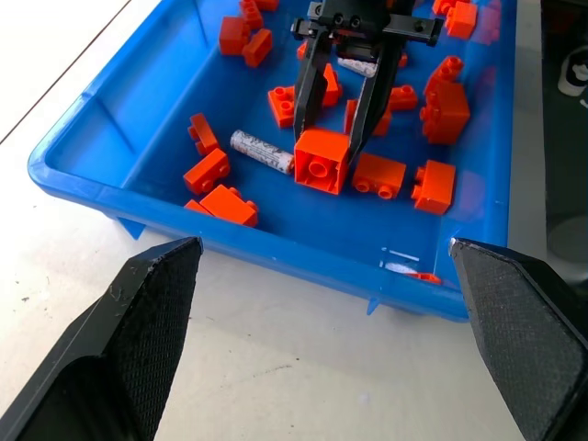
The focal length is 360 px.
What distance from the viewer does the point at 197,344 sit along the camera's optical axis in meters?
0.19

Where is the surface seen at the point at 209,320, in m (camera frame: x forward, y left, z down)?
(0.199, 0.046, 0.054)

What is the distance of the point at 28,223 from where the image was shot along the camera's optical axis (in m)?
0.22

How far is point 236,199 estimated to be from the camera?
215mm

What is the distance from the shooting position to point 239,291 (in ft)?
0.68

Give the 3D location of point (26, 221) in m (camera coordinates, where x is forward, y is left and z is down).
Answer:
(0.222, 0.165, 0.000)

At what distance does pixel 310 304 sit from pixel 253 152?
104 mm

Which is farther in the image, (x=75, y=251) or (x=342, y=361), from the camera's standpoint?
(x=75, y=251)

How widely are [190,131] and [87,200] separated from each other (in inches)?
3.66

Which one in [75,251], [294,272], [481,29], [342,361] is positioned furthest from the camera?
[481,29]

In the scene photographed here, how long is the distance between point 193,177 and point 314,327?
11.4cm

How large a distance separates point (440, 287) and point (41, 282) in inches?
8.35

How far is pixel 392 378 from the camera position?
18.6 centimetres

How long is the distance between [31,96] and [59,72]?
0.03 metres

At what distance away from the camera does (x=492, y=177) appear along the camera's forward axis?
176 millimetres

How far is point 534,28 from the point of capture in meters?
0.33

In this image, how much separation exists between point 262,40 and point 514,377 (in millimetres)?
280

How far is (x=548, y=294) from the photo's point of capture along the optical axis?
6.4 centimetres

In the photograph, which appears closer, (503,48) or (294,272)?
(294,272)

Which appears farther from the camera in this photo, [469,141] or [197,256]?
[469,141]

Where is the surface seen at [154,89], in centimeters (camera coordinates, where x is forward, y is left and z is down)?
(23.9, 9.1, -8.8)

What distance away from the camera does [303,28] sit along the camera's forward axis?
0.22 meters

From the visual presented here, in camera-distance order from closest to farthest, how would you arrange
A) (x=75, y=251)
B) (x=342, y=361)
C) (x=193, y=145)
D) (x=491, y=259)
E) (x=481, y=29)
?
(x=491, y=259), (x=342, y=361), (x=75, y=251), (x=193, y=145), (x=481, y=29)
